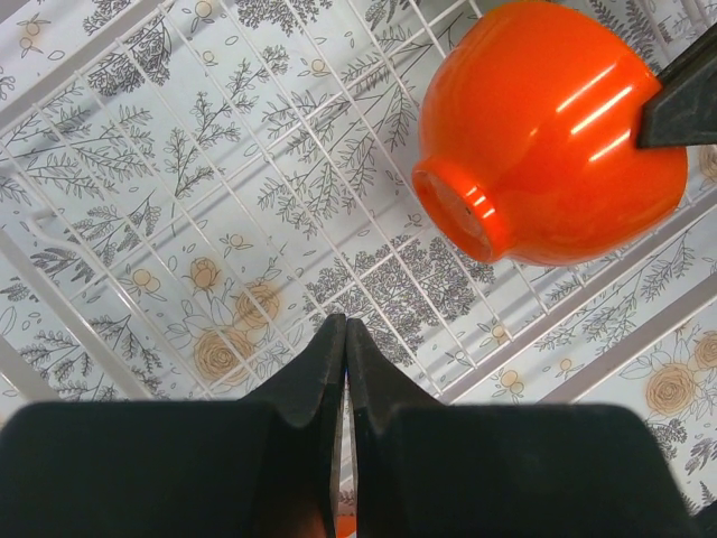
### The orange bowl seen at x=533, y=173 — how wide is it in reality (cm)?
That'd be about 10cm.

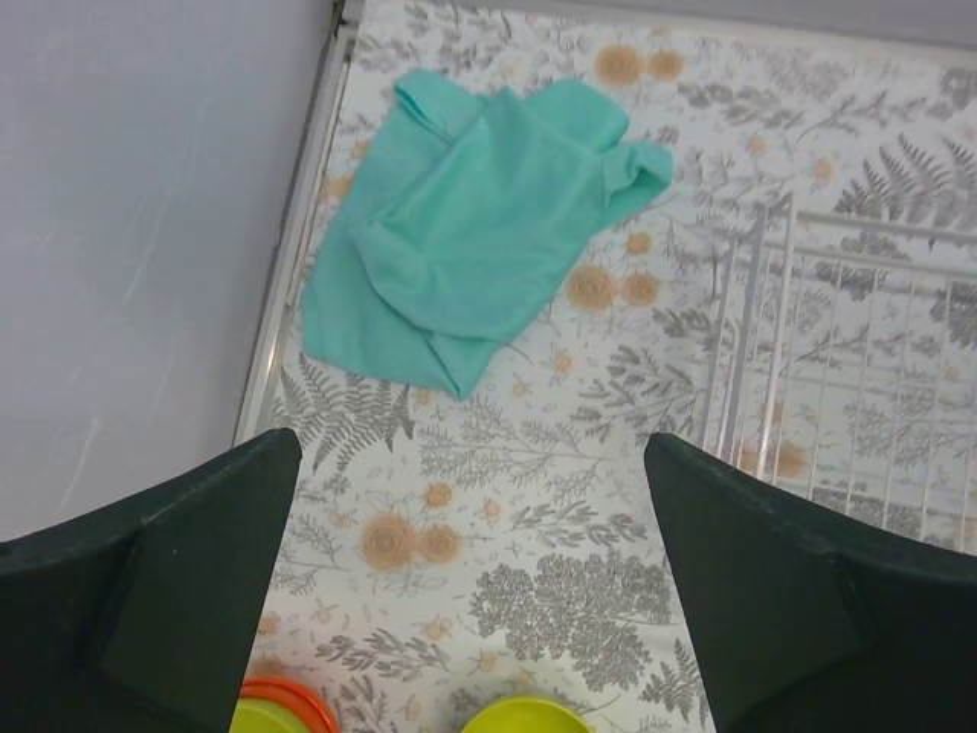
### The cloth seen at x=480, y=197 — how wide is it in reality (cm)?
That'd be about 20cm.

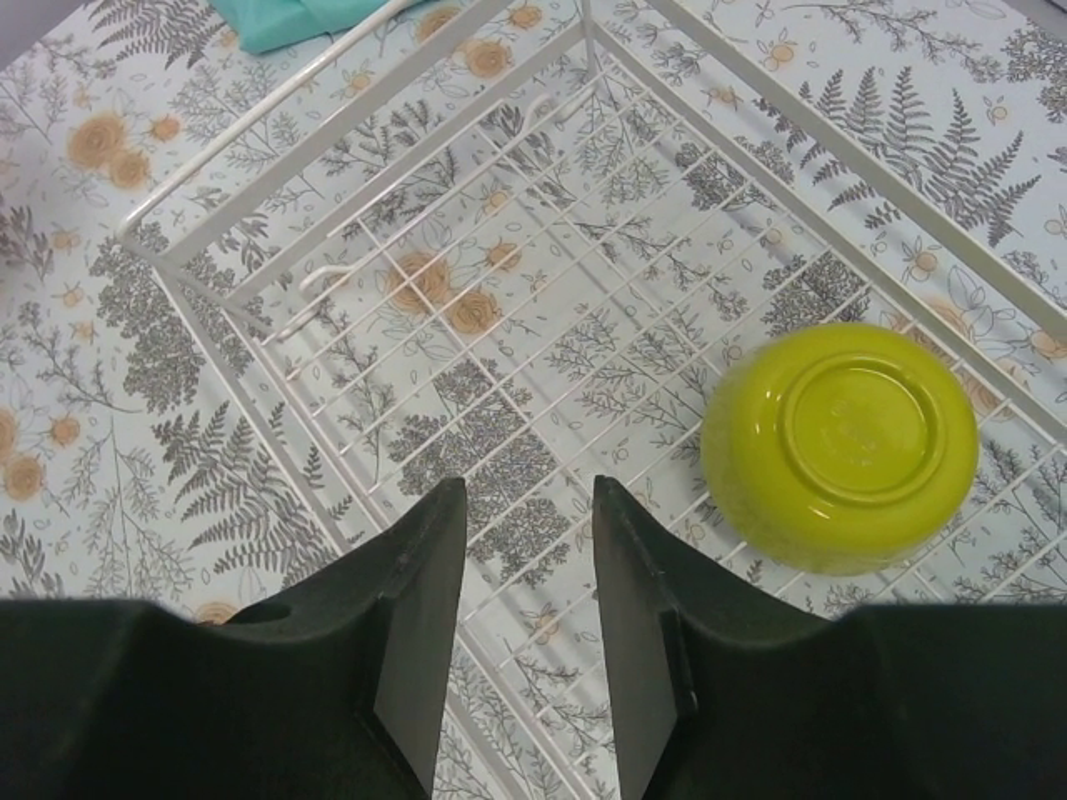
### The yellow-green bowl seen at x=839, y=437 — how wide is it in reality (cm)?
That'd be about 10cm.

